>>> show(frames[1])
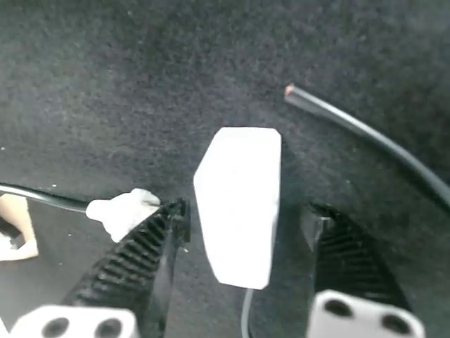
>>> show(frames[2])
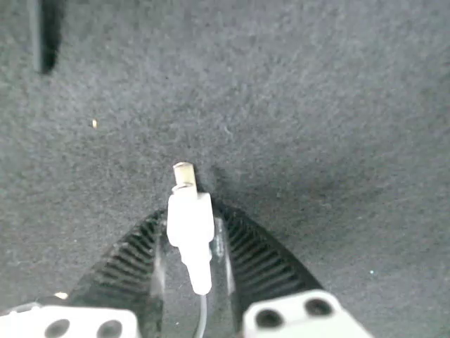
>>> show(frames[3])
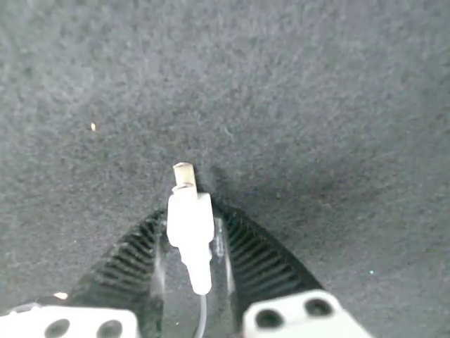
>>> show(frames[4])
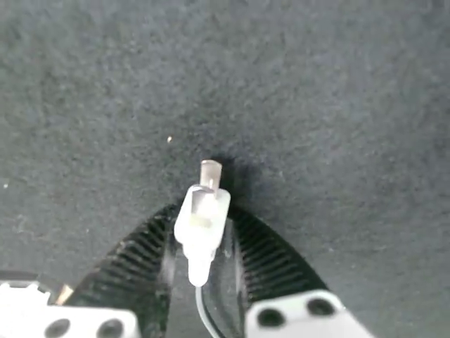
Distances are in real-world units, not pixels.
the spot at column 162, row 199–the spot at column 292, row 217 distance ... 0.06 meters
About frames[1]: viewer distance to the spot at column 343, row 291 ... 0.08 meters
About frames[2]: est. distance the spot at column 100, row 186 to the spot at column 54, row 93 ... 0.04 meters
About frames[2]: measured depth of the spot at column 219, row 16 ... 0.10 meters
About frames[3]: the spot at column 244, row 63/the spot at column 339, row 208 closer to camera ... The spot at column 244, row 63
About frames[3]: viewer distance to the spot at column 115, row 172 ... 0.13 meters
